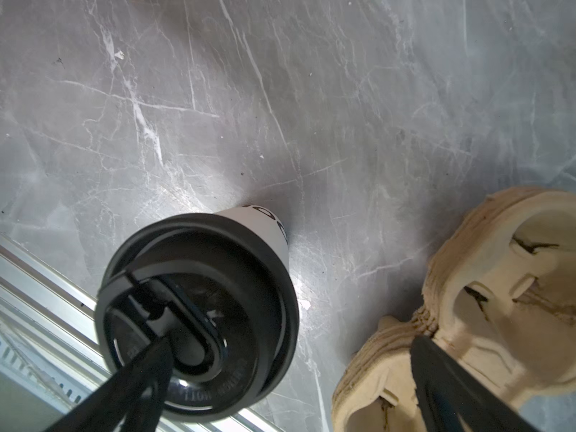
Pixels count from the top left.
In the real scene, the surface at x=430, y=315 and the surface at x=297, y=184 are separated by 0.13 metres, point to point.
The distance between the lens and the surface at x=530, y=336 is 0.17 metres.
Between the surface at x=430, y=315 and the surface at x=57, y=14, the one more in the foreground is the surface at x=430, y=315.
